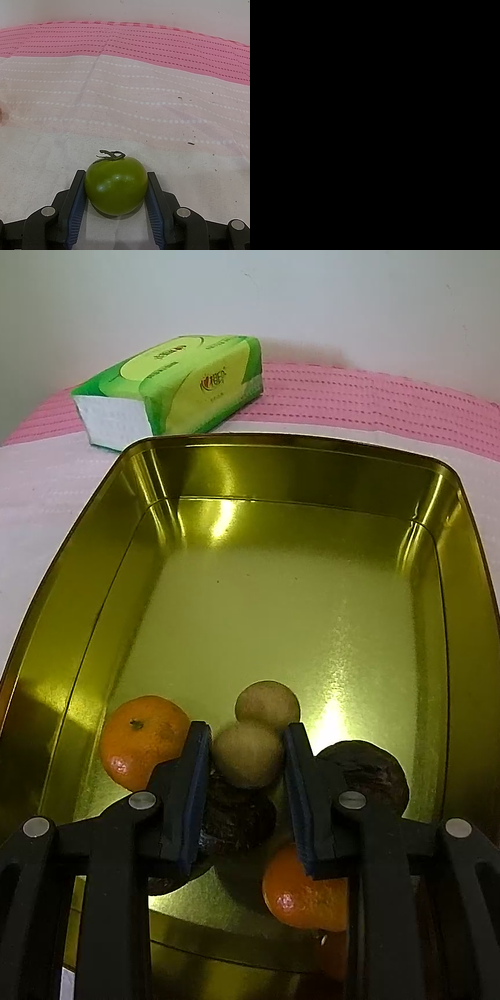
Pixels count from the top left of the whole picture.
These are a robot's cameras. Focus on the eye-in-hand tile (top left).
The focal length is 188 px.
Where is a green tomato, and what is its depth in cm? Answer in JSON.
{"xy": [116, 185], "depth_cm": 9.7}
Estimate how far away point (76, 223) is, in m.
0.08
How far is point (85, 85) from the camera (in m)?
0.20
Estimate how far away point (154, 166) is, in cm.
13.6
